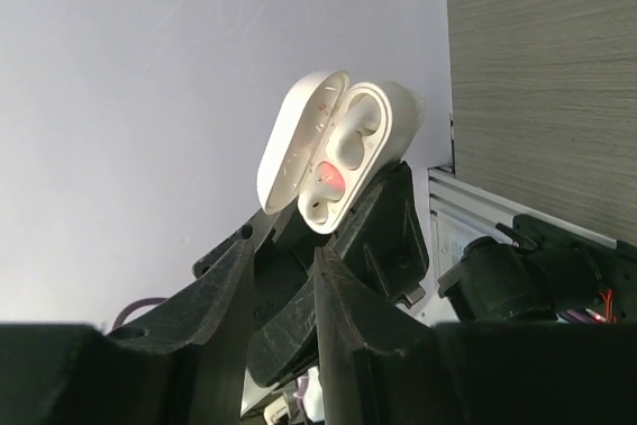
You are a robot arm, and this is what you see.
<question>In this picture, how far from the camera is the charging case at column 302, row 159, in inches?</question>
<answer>6.3</answer>
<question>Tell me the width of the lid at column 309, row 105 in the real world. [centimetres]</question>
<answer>1.7</answer>
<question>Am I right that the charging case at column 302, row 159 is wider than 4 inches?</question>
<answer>No.</answer>
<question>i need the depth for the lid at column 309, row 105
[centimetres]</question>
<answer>14.2</answer>
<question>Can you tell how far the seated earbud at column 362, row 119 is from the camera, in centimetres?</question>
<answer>14.5</answer>
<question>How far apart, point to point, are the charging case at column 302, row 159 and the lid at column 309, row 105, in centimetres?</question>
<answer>2.3</answer>
